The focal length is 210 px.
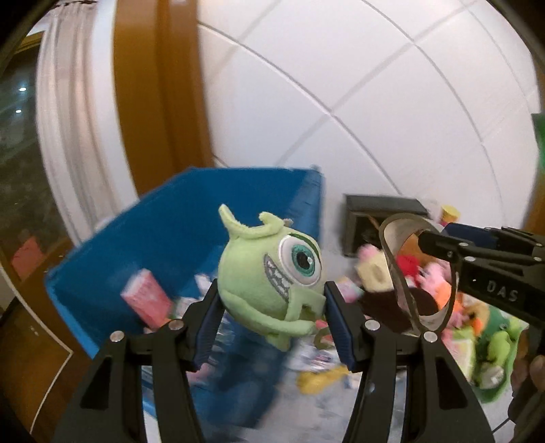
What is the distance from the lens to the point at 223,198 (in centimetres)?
65.9

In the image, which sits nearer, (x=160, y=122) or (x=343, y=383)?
(x=343, y=383)

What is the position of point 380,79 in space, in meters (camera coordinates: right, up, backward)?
(0.340, 0.473, -0.462)

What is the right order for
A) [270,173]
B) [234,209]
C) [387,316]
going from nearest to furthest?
[387,316] → [270,173] → [234,209]

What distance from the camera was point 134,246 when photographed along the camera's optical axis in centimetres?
42.8

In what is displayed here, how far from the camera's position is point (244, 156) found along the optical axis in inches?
29.78

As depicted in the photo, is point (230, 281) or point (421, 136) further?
point (421, 136)

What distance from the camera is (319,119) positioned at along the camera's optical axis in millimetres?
606

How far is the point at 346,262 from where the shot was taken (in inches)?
25.56

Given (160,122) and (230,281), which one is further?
(160,122)

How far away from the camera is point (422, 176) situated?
22.93 inches

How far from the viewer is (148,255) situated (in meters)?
0.468

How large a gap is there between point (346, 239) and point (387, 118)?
42.5 cm

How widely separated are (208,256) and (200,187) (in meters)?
0.241

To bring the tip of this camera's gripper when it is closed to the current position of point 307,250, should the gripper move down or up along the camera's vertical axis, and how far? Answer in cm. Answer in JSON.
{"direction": "up", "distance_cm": 2.4}

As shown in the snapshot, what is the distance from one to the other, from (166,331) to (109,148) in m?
1.446

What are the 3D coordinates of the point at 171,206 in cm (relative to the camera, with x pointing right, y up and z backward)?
(-28.4, 6.8, -54.1)

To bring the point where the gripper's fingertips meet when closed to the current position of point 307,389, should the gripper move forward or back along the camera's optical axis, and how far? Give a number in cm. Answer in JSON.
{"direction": "forward", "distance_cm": 17.9}

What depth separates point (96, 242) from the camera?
12.97 inches

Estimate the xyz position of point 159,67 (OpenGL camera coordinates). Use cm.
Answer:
(-39.4, 57.3, -48.7)

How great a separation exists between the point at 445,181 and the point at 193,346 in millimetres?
847

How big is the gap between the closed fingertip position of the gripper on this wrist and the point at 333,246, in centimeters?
63.0

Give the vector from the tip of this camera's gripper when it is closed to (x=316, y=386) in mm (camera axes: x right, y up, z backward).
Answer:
(85, -262, -180)

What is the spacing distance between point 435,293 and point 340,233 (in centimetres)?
43.9

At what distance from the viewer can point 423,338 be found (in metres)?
0.059

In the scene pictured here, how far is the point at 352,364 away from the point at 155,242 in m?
0.546

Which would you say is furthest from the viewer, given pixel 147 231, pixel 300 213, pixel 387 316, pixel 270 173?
pixel 270 173
